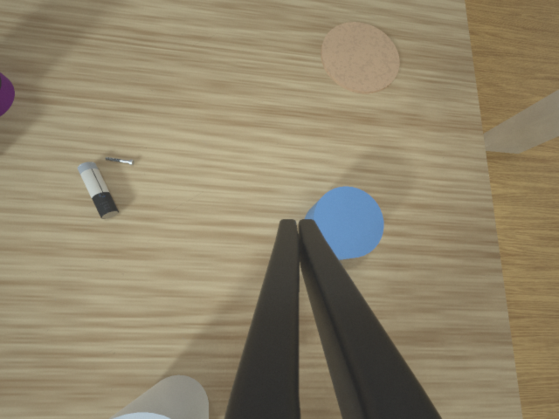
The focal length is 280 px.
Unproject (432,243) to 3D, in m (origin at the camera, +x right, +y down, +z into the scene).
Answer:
(0.151, 0.033, 0.278)

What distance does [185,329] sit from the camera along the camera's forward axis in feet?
0.77

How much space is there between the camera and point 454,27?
0.34 metres

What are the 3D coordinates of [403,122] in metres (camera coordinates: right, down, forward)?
(0.134, -0.094, 0.305)

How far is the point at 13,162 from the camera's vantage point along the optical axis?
24.8cm

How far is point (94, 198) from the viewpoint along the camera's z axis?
0.24 m

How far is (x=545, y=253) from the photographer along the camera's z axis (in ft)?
4.10

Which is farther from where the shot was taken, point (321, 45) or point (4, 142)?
point (321, 45)

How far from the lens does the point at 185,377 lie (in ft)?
0.73

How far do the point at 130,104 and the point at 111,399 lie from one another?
0.26 metres

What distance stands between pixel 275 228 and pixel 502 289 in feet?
0.76

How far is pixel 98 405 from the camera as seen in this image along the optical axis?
0.710 feet

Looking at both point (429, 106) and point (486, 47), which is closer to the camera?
point (429, 106)

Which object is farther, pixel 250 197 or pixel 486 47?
pixel 486 47

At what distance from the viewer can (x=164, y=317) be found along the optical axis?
0.23 m

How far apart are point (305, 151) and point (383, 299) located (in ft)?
0.52

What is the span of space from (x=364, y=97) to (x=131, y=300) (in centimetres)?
30.1
